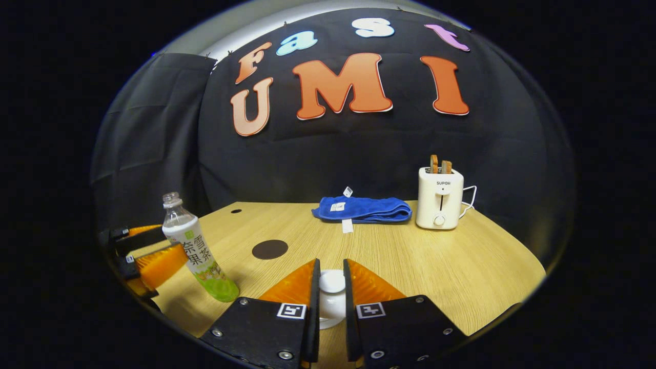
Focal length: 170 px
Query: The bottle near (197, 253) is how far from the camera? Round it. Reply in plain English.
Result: About 14 cm from the camera.
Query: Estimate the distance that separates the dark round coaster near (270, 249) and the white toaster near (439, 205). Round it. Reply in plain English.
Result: Estimated: 43 cm.
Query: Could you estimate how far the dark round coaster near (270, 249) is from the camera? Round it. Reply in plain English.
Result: Close to 36 cm.
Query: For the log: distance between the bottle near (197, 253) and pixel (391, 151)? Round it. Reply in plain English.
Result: Estimated: 60 cm.
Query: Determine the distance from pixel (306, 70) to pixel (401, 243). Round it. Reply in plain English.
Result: They're about 77 cm apart.
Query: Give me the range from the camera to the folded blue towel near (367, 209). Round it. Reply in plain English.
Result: Its depth is about 50 cm.
